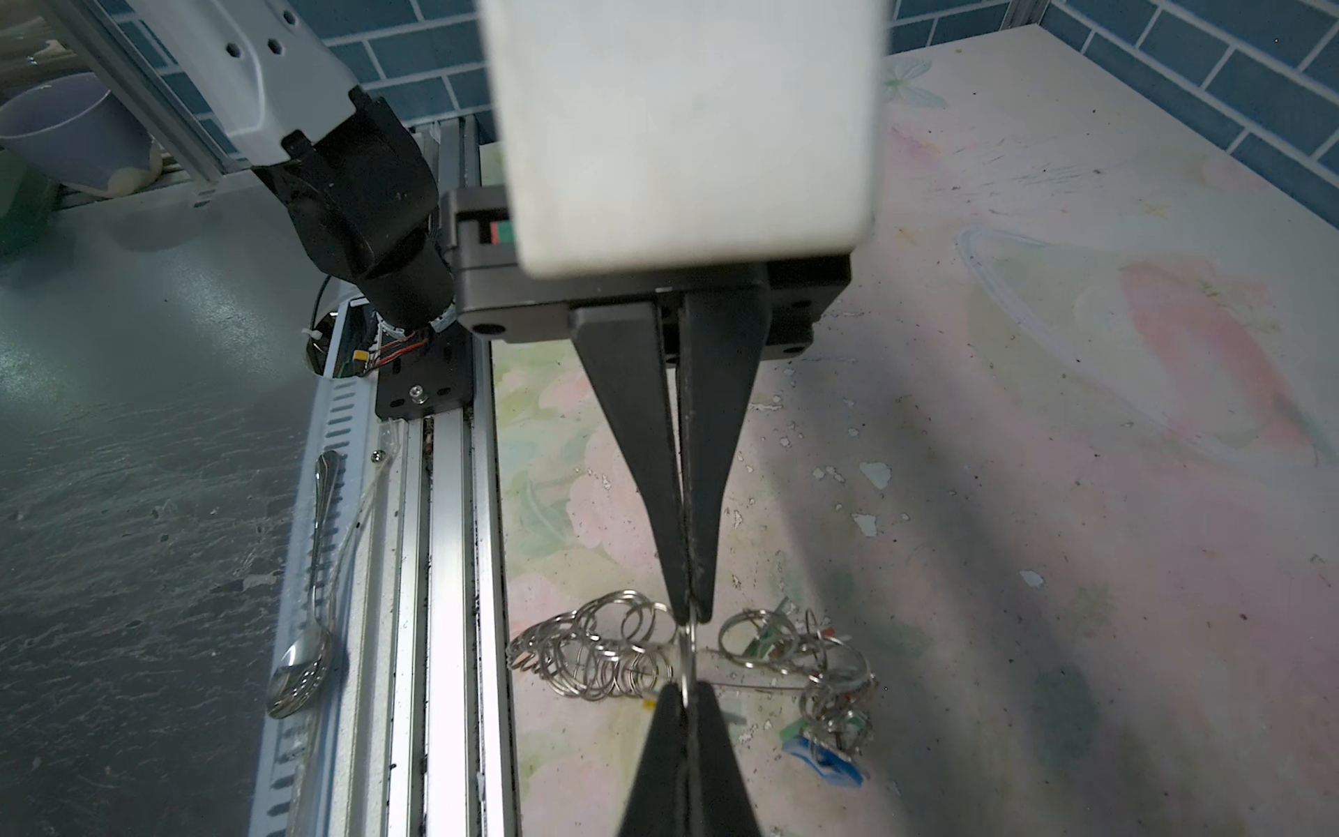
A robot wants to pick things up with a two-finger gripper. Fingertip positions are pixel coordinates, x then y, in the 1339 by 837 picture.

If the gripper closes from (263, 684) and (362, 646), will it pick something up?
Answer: Yes

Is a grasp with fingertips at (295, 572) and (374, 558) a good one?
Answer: No

